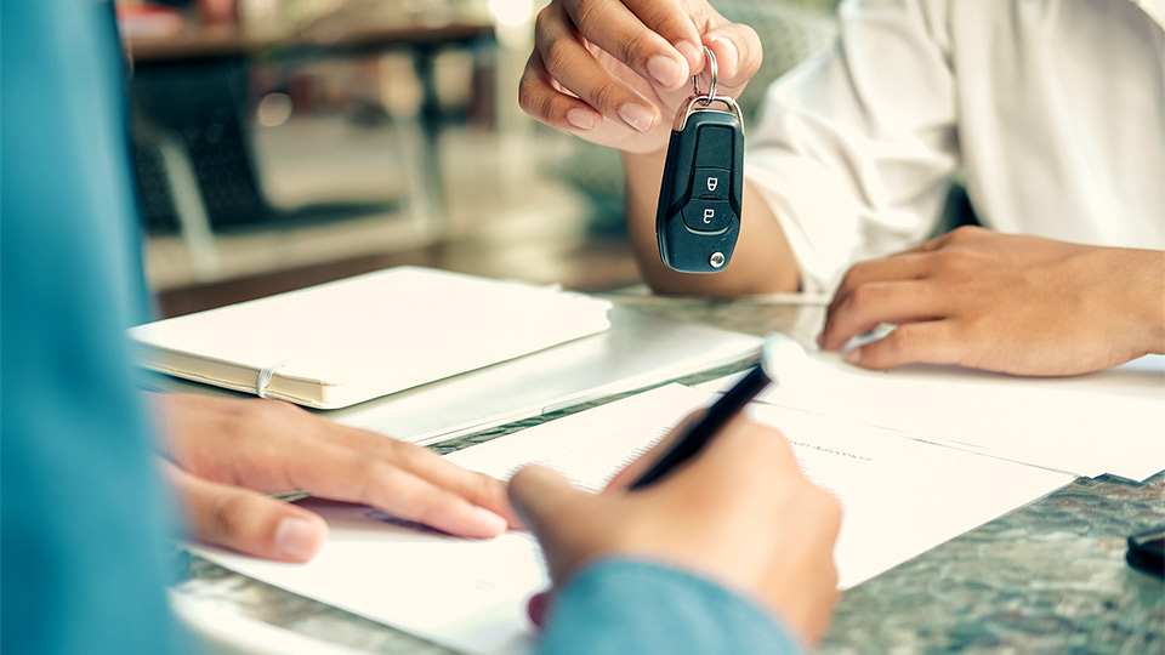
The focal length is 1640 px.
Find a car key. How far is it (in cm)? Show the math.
Pixel: (702, 182)
Edges: (692, 272), (711, 51)
Apparent span = √((711 − 692)² + (272 − 51)²) = 222 px
Physical span ≈ 9.9 cm
Distance = focal length × physical span ÷ apparent span = 1640 × 9.9 ÷ 222 = 73.1 cm
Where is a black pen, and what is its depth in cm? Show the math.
Pixel: (715, 417)
Edges: (631, 490), (786, 339)
Apparent span = √((786 − 631)² + (490 − 339)²) = 216 px
Physical span ≈ 7.0 cm
Distance = focal length × physical span ÷ apparent span = 1640 × 7.0 ÷ 216 = 53.1 cm
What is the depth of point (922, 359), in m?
0.76
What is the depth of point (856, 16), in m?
1.08
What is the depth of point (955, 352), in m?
0.75
